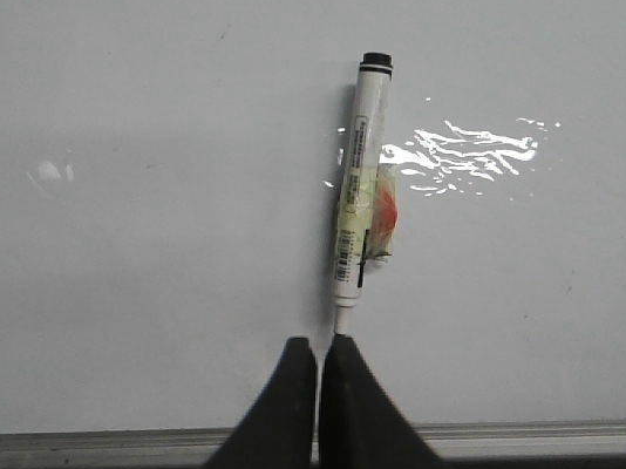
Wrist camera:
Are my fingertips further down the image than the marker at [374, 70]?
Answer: yes
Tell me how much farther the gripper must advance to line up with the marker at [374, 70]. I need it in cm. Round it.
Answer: 15
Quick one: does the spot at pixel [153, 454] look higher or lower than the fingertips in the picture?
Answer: lower
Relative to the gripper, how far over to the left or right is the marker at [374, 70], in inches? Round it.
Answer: right 1
